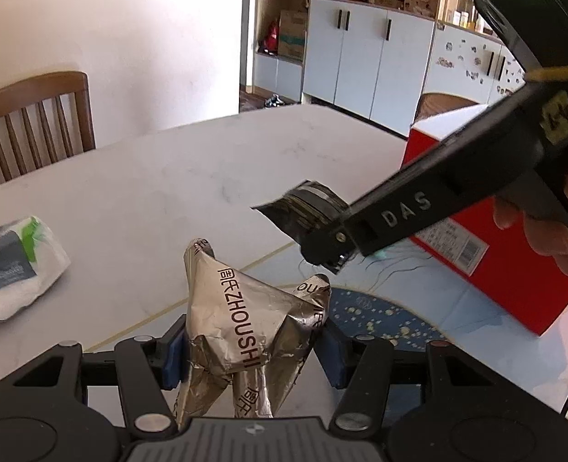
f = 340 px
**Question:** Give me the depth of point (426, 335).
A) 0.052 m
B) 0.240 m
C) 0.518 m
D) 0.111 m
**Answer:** B) 0.240 m

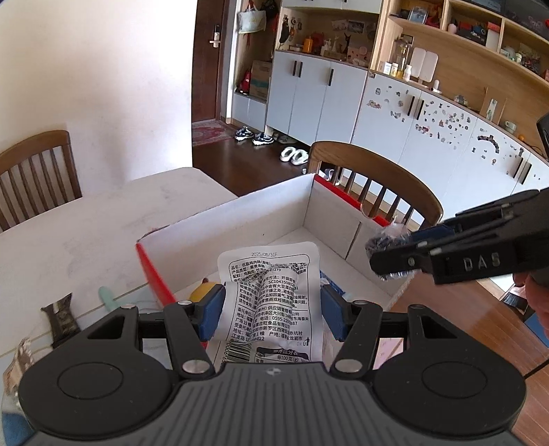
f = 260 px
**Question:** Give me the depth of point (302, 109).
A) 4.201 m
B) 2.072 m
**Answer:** B) 2.072 m

